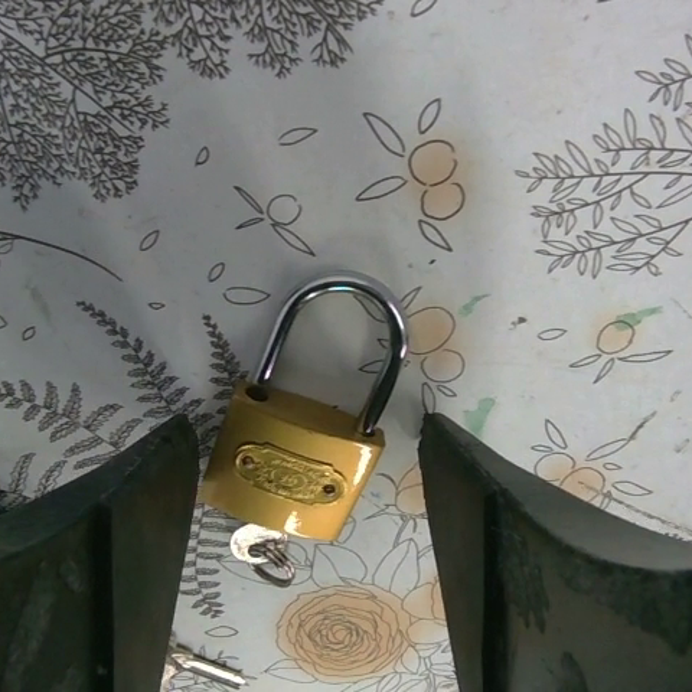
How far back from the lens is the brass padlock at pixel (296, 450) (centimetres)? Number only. 14.2
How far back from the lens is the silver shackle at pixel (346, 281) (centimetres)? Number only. 13.5
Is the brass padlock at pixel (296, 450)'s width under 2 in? Yes
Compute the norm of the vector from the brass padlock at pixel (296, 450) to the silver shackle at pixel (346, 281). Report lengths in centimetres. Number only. 4.0
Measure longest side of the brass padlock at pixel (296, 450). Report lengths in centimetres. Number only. 6.4
